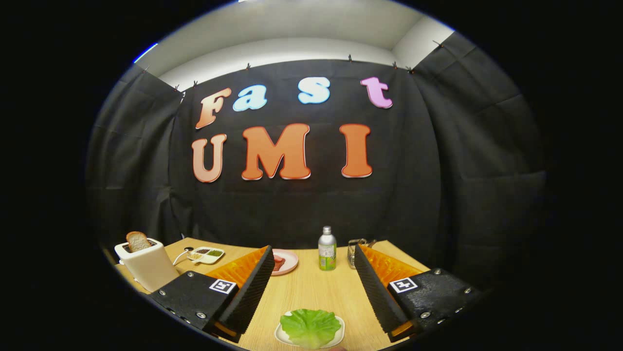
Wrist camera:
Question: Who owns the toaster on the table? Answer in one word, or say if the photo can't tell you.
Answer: Unknown

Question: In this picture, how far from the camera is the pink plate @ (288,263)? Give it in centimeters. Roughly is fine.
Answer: 51

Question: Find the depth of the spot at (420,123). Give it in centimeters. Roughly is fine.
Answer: 67

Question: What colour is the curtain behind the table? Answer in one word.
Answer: Black

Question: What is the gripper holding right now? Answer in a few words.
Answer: Nothing, it's empty

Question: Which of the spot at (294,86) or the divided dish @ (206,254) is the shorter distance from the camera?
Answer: divided dish @ (206,254)

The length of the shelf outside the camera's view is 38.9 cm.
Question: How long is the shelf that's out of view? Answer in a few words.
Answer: 38.9 cm

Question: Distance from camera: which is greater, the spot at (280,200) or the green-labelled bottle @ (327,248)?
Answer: spot at (280,200)

